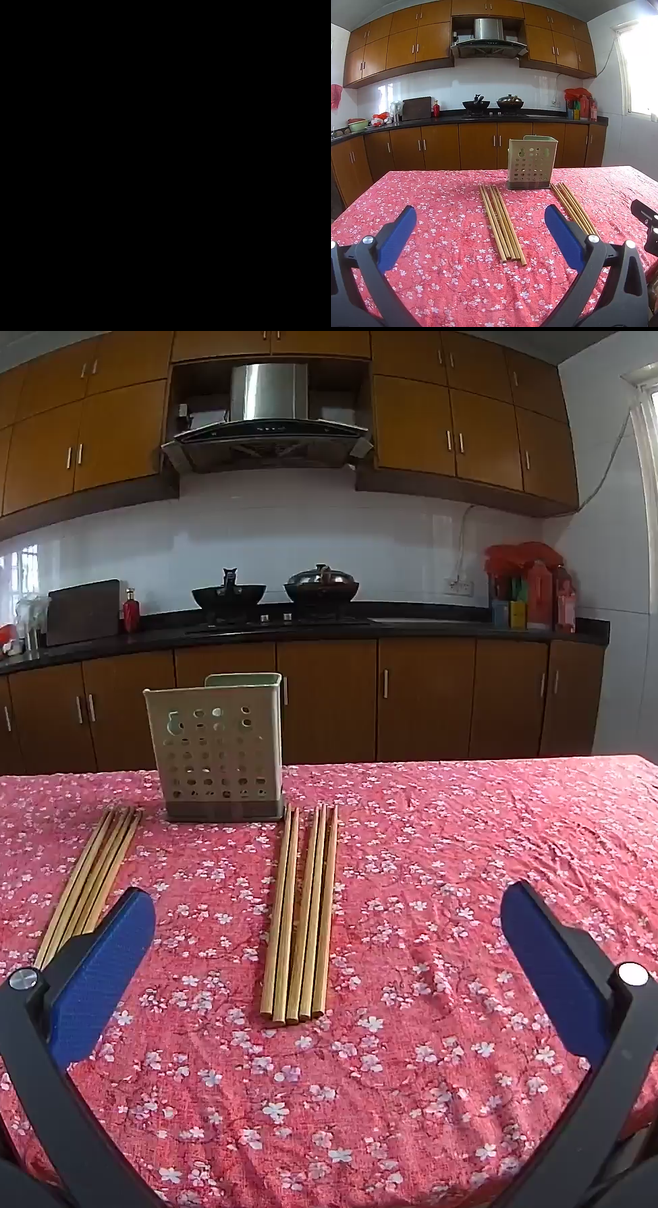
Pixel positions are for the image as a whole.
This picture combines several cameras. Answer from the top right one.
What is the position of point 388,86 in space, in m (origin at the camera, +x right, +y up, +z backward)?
(-1.467, 1.098, -1.594)

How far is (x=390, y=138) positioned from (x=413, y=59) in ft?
3.05

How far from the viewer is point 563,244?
0.263 feet

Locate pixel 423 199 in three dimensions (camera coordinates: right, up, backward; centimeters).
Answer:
(-18.2, -9.4, -36.0)

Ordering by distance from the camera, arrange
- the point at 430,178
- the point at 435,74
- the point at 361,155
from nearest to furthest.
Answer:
the point at 430,178 < the point at 361,155 < the point at 435,74

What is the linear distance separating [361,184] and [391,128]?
0.71 metres

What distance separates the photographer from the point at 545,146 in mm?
386

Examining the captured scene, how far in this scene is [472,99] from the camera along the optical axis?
1.85 meters

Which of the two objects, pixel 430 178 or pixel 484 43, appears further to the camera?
pixel 484 43

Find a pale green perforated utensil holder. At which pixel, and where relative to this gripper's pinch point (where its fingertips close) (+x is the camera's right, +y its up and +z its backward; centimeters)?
(531, 163), offset (10.9, 3.7, -27.3)

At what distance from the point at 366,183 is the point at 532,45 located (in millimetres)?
2510

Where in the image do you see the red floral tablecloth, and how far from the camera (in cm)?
(444, 201), 35.9 cm

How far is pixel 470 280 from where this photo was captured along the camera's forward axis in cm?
16.9

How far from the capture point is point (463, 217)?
0.31 m

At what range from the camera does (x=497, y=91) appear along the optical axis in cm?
186.5

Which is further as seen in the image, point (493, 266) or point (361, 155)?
point (361, 155)

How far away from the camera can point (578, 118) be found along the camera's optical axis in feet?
6.16

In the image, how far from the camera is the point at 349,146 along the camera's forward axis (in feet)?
3.28

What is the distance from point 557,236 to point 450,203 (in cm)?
30.5
